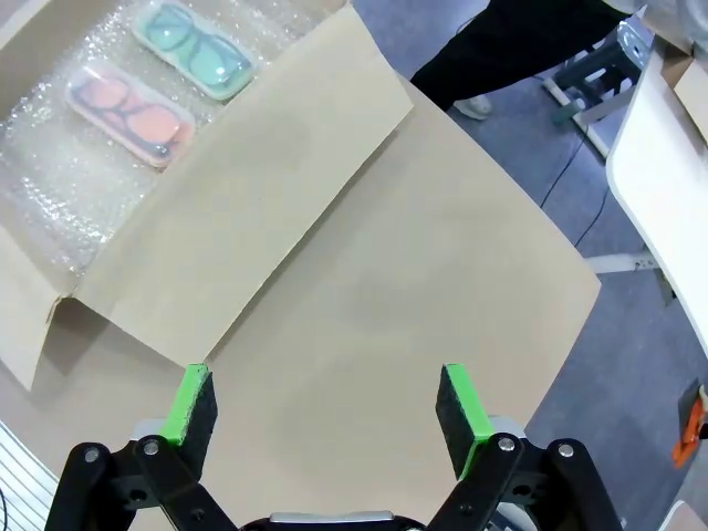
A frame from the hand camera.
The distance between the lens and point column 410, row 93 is 430 mm.
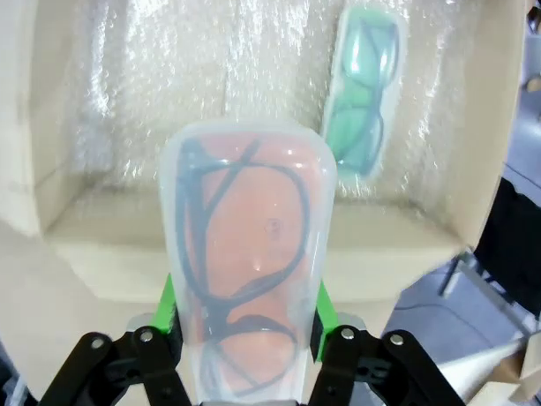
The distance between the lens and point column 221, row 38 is 238 mm.
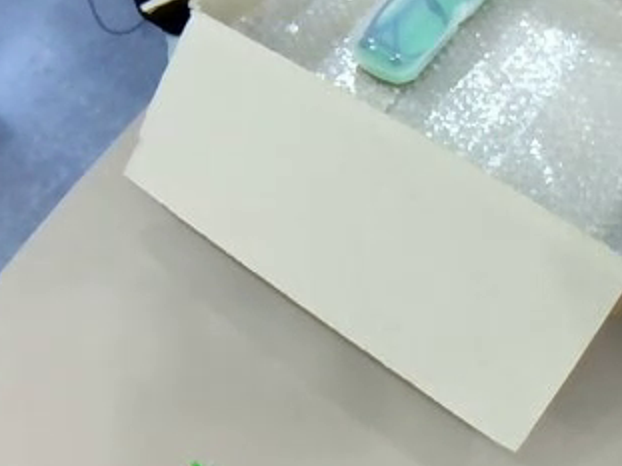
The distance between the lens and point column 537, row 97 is 519 mm.
